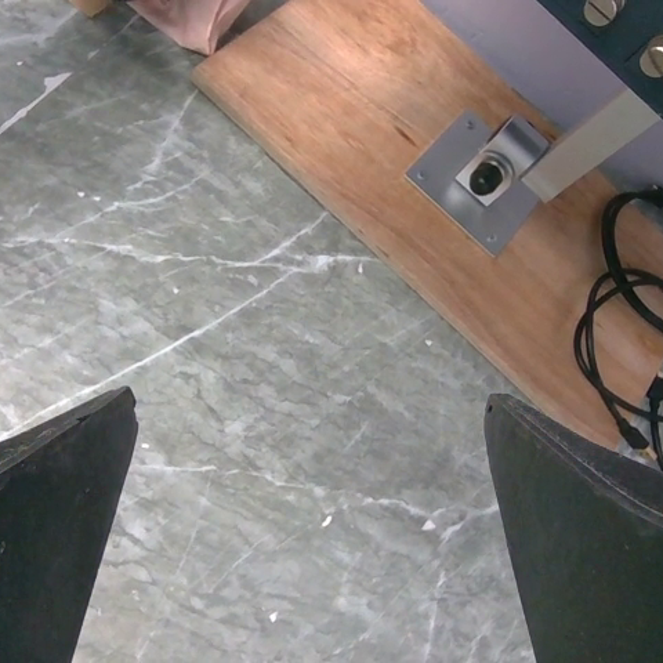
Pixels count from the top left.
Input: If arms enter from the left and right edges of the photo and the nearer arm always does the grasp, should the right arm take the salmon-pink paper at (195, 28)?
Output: no
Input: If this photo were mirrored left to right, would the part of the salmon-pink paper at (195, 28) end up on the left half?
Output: no
